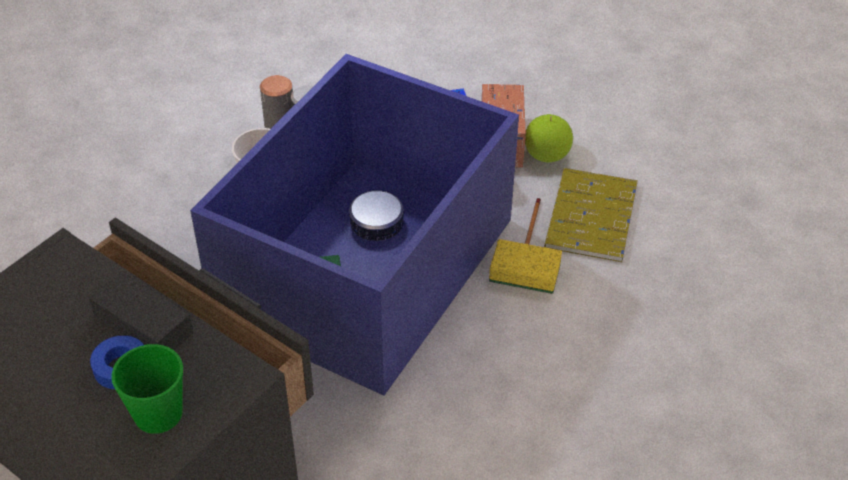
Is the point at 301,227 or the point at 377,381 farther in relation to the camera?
the point at 301,227

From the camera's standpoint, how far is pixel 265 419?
1.376 meters

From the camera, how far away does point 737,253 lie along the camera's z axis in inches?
73.62

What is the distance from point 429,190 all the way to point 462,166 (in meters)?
0.099

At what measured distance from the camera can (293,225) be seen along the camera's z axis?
1.887 m

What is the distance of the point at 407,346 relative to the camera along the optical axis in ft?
5.539

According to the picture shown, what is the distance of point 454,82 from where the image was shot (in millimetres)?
2163

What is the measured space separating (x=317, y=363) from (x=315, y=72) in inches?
26.62

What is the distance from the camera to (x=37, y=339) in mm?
1396

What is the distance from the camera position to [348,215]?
1.921 m

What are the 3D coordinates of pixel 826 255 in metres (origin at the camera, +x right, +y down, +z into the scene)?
(0.629, 0.024, 1.868)

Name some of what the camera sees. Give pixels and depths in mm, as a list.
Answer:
- can [376, 216]: 1870 mm
- sponge [525, 266]: 1805 mm

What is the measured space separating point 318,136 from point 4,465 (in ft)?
2.168

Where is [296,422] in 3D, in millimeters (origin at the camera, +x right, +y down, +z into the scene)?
(-175, 251, 1645)

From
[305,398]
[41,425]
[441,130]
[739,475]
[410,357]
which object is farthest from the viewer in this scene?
[441,130]

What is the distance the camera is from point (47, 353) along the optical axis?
4.534 ft

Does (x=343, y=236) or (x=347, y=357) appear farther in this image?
(x=343, y=236)

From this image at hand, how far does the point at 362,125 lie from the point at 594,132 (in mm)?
417
